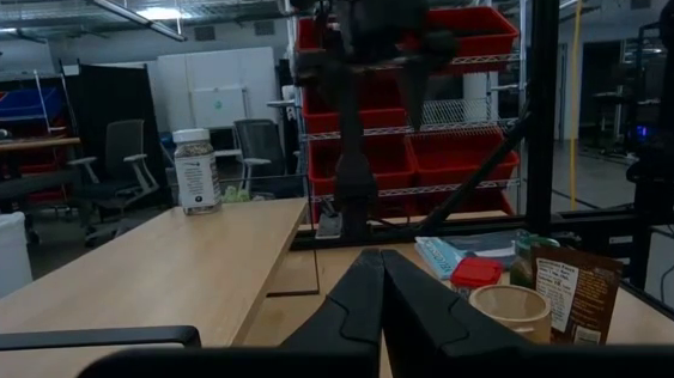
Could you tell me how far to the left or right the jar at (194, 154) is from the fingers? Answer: 20.2 cm left.
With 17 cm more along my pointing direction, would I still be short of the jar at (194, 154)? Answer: Yes.
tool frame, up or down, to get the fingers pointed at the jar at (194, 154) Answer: Down.
